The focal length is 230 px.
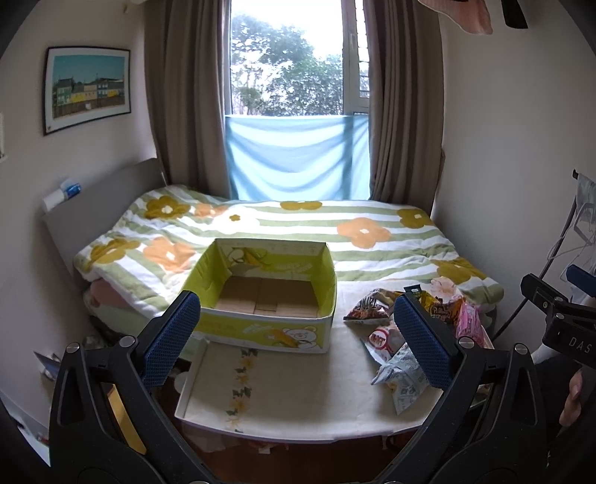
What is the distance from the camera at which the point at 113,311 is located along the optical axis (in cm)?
72.7

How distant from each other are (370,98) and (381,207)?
0.73 m

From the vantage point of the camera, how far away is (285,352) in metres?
0.43

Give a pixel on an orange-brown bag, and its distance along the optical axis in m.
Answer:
[367,303], 0.474 m

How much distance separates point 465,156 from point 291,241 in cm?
119.4

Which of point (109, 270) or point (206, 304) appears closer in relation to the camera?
point (206, 304)

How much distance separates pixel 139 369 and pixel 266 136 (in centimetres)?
172.7

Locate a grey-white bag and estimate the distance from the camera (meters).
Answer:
(400, 376), 0.297 meters

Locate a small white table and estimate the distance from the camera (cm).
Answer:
(298, 387), 35.7 cm

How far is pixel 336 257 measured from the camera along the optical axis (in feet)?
3.39

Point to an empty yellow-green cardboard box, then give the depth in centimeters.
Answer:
(260, 298), 56.4 centimeters

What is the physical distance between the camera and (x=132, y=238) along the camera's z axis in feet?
3.15

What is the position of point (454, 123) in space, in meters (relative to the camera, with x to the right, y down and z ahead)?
(0.995, -0.657, 1.095)

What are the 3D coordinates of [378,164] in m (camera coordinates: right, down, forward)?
(0.556, -0.431, 1.473)

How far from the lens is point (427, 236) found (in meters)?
1.10

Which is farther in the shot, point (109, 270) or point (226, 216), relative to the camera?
point (226, 216)

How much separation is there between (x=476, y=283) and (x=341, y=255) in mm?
624

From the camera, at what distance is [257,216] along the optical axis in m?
1.35

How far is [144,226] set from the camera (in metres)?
1.09

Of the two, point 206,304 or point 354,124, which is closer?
point 206,304

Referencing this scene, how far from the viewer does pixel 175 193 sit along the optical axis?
1.44 m
